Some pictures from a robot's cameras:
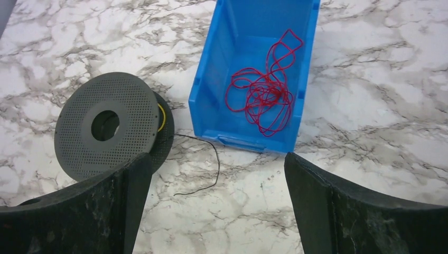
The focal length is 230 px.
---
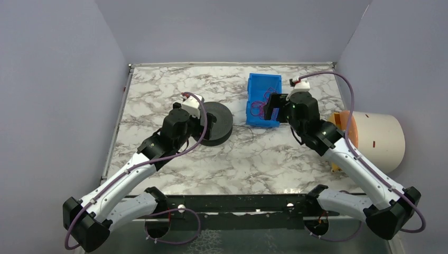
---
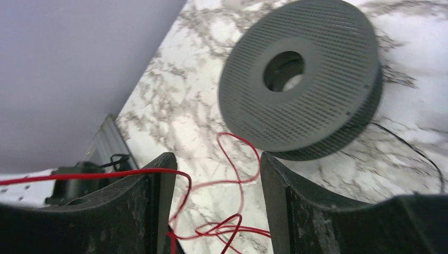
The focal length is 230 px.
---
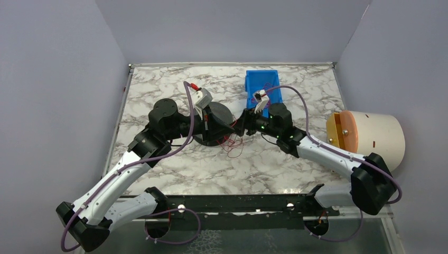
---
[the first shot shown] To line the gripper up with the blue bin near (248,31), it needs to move 5.1 cm right.
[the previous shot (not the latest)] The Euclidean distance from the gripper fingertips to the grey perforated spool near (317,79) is 16.3 cm.
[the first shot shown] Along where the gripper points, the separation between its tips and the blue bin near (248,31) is 34.5 cm.
